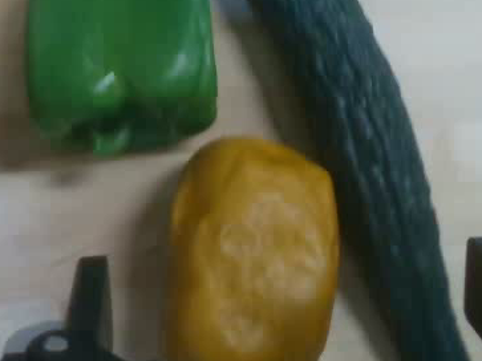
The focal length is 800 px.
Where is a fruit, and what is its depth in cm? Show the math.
Pixel: (251, 264)
Edge pixels: (168, 269), (338, 274)
Size in pixels = sqrt((338 - 168)**2 + (274 - 269)**2) = 170 px
Physical size ~ 5.0 cm
Depth = focal length * physical size / size in pixels = 800 * 5.0 / 170 = 23.5 cm
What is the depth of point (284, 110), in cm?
29.7
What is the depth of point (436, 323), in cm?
27.0
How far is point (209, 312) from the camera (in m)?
0.228
